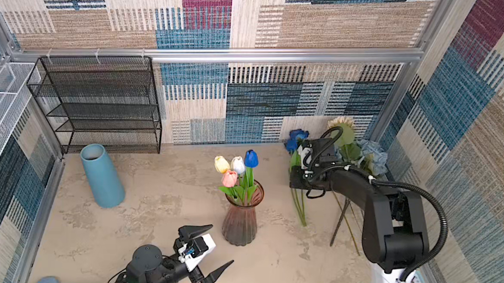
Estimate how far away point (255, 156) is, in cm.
79.2
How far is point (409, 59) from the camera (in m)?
0.987
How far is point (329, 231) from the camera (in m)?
1.001
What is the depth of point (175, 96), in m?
1.118
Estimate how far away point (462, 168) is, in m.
0.847
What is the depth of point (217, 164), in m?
0.772
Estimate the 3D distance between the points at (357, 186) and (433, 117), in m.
0.481
